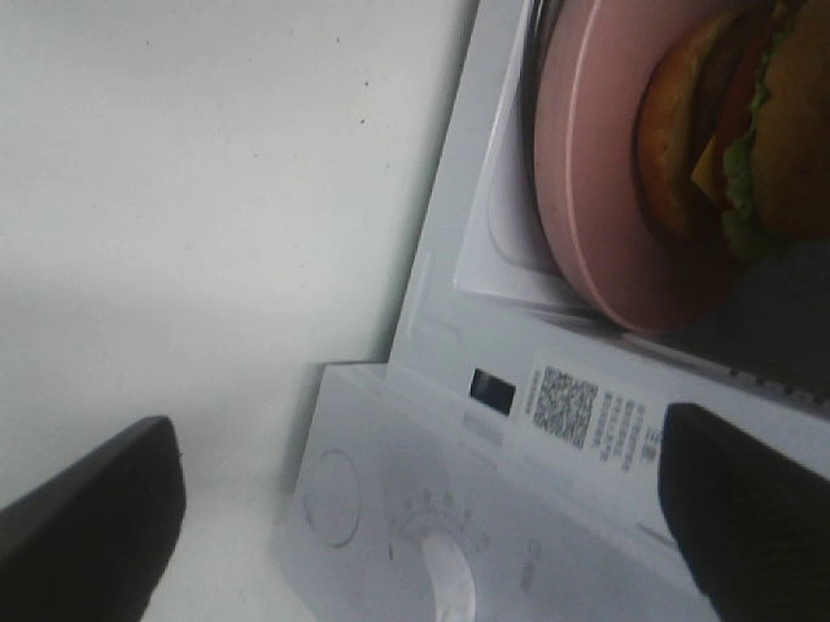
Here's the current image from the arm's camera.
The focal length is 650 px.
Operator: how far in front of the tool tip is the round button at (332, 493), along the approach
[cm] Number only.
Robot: 10
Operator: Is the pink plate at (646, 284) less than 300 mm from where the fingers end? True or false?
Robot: True
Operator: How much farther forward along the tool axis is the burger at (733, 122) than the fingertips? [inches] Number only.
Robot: 7
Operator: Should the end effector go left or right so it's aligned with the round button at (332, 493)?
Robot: left
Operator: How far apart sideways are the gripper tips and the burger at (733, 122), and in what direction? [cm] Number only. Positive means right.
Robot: +14
